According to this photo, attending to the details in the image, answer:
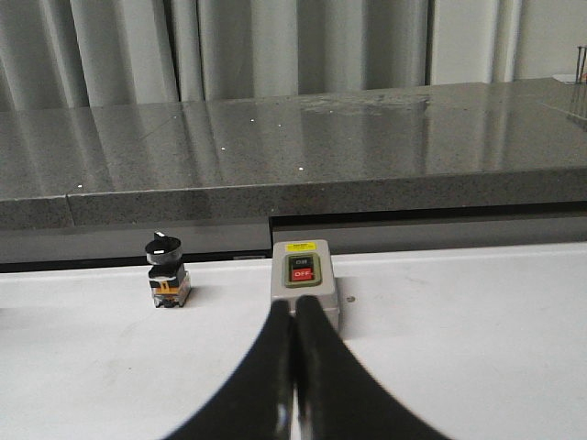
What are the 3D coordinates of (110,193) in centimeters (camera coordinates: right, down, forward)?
(-20.2, -1.7, 51.1)

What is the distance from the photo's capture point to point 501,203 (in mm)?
506

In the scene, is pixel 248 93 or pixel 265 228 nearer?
pixel 265 228

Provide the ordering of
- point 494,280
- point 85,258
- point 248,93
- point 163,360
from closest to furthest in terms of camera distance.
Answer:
point 163,360
point 494,280
point 85,258
point 248,93

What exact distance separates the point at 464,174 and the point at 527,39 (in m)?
0.696

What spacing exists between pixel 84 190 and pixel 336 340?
506mm

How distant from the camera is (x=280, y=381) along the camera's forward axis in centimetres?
7.6

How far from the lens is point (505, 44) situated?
3.310ft

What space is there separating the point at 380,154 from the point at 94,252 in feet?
1.239

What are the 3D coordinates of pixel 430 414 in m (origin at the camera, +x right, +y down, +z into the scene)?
(0.099, 0.146, 0.323)

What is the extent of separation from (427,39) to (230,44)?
18.12 inches

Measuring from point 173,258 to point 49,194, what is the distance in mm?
189

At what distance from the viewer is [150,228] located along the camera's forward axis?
0.536m

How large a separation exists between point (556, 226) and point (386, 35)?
696 mm

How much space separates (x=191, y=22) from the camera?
1.026 metres

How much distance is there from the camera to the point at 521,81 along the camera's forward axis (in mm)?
1027

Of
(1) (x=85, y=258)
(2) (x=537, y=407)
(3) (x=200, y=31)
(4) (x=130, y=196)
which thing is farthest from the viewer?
(3) (x=200, y=31)

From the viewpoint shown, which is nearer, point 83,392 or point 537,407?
point 537,407

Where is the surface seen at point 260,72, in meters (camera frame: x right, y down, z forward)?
(-0.076, -0.340, 1.127)

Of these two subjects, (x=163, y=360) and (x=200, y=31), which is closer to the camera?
(x=163, y=360)

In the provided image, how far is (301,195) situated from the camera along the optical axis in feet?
1.670

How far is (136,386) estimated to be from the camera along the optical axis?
1.202 feet

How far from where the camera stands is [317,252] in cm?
44.6
